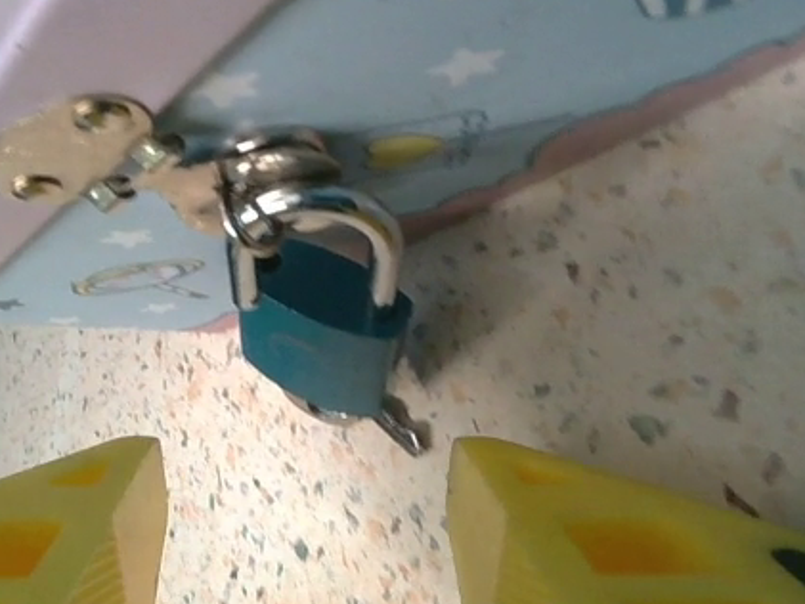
If a vertical line is drawn on the image halfway between the silver clasp near (90, 153) and the key near (400, 423), is the silver clasp near (90, 153) to its right or left?
A. left B. right

A

If I drag the silver clasp near (90, 153) straight toward the padlock near (322, 322), which way does it move in the image, left or right?
A. left B. right

B

Suppose a cable pulls the key near (400, 423) and the silver clasp near (90, 153) toward the lens at the same speed. Does the silver clasp near (90, 153) arrive first?
A. no B. yes

B

